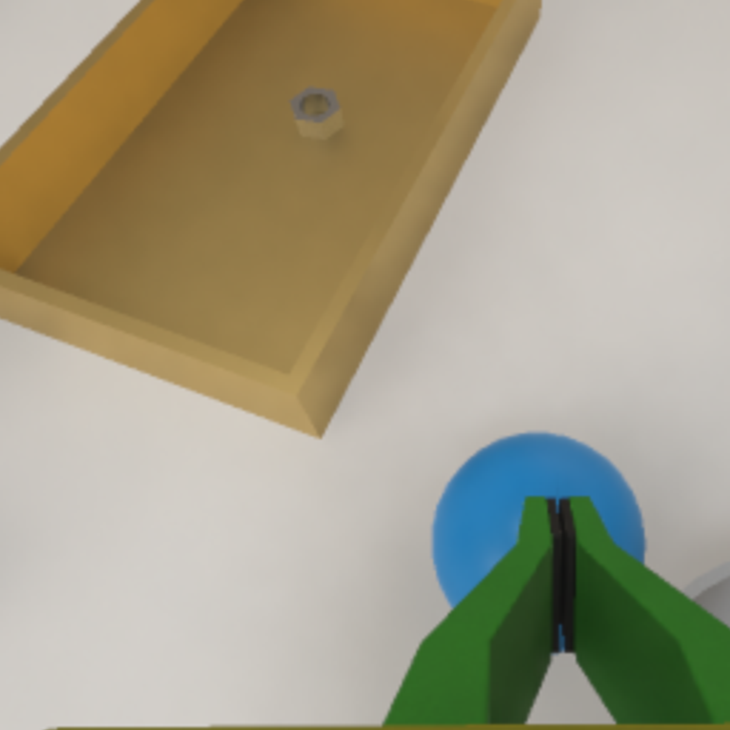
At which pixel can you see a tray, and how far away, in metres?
(220, 155), 0.262 metres

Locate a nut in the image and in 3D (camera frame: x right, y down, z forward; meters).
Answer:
(312, 106), at (-0.016, -0.095, 0.263)

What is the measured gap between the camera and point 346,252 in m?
0.237

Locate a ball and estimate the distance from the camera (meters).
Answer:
[497, 497], 0.149 meters

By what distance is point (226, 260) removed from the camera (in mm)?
241

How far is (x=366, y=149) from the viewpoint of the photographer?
10.03 inches

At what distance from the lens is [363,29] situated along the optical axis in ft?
0.925

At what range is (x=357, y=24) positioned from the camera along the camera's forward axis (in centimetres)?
28.4

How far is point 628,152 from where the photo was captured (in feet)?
0.799
